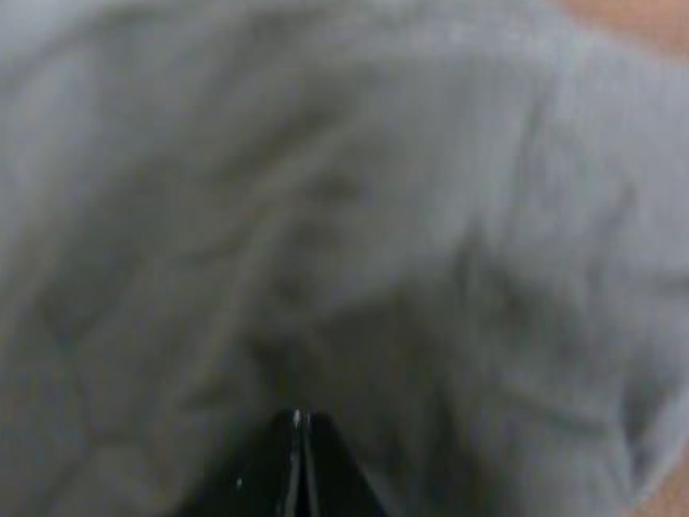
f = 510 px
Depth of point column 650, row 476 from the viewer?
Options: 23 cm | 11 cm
11 cm
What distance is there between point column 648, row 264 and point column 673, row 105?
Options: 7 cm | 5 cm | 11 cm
5 cm
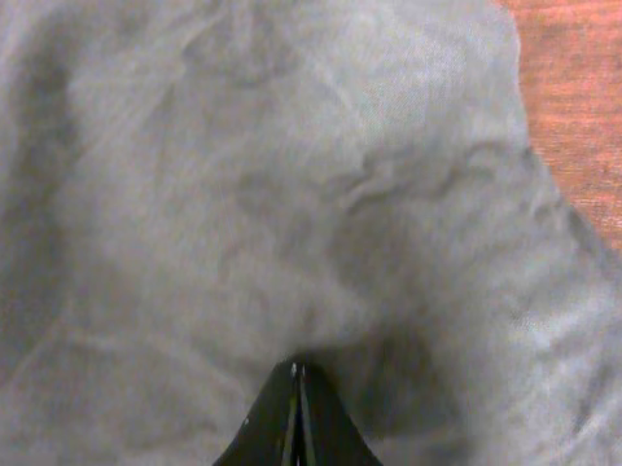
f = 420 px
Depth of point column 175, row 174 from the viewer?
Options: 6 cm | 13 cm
13 cm
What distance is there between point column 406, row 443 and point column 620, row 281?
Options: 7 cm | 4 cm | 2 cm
7 cm
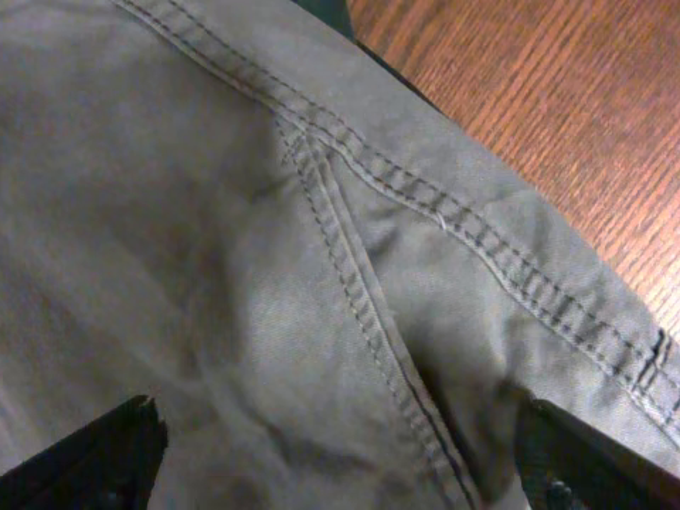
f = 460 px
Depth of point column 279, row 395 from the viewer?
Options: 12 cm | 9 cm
12 cm
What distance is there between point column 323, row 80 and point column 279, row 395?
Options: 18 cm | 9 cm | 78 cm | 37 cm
9 cm
